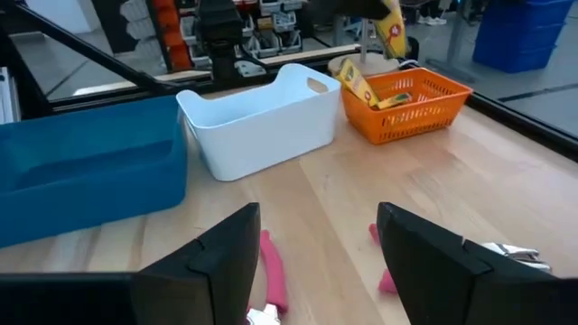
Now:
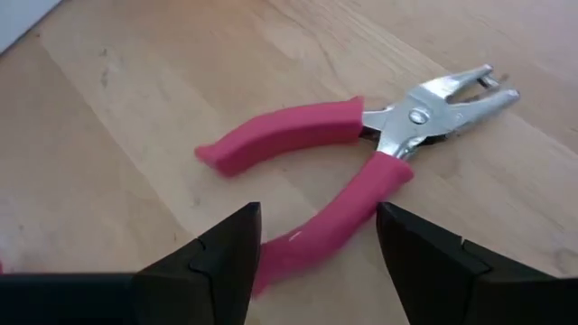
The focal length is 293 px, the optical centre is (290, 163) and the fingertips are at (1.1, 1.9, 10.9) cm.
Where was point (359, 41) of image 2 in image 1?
[460, 211]
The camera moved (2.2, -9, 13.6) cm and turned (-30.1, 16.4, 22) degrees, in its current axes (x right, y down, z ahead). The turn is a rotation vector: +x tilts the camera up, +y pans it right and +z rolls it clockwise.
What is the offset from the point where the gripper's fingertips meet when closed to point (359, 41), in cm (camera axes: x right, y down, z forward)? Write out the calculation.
Same point in image 1: (460, 211)
Lens distortion: small
With the camera's turn undone = (460, 211) rotated by (30.1, -16.4, -22) degrees = (349, 5)
Shift in y = 5 - 41 = -36 px
Pixels from centre = 5 - 163 = -158 px
Depth = (focal length * move down - pixels from centre * move ahead) / shift = (293 * (-9) - (-158) * 13.6) / (-36) = (-2637 - (-2148.8)) / (-36) = -488.2 / (-36) = 13.6 cm
Right of the camera = (x - centre x) * depth / focal length = (359 - 290) * 13.6 / 293 = 3.2 cm
Down from the camera = (y - centre y) * depth / focal length = (41 - 163) * 13.6 / 293 = -5.7 cm
Offset = (right, down, depth) - fingertips = (3.2, -5.7, 13.6) - (1.1, 1.9, 10.9) = (2.1, -7.6, 2.7) cm
Between the fingers? no
